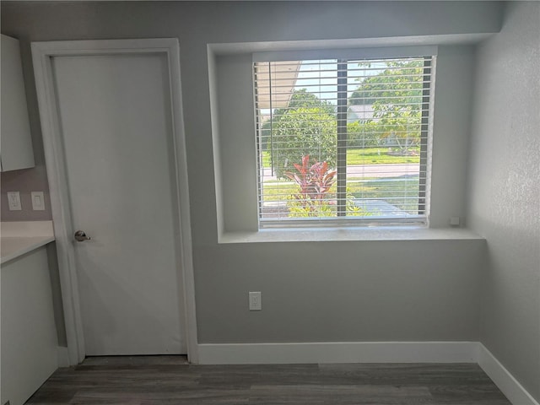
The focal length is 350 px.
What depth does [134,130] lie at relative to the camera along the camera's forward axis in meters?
2.20

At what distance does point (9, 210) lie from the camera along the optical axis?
2262 millimetres

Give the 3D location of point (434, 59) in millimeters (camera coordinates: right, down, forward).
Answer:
(1085, -946, 2299)

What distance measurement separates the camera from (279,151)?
2.45 m

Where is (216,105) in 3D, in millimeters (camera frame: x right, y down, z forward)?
(-352, -640, 2285)

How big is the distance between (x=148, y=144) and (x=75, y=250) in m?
0.88

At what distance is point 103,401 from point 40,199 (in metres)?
1.30

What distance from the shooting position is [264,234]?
238 centimetres

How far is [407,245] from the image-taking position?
2.21m

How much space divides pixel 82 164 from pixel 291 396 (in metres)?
1.93

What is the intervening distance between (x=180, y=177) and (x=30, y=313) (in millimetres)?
1207

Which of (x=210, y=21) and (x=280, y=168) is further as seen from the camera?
(x=280, y=168)

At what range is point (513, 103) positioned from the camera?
1.87 m

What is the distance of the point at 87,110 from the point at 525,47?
249 centimetres

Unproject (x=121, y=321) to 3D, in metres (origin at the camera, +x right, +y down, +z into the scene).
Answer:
(-1.03, 0.82, 2.41)

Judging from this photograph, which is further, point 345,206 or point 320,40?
point 345,206

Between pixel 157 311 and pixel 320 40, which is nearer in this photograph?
pixel 320 40

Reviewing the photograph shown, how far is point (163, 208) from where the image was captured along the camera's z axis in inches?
89.4

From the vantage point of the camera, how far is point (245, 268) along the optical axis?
226 cm

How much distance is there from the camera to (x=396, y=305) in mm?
2279

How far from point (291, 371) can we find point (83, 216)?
1.70 meters
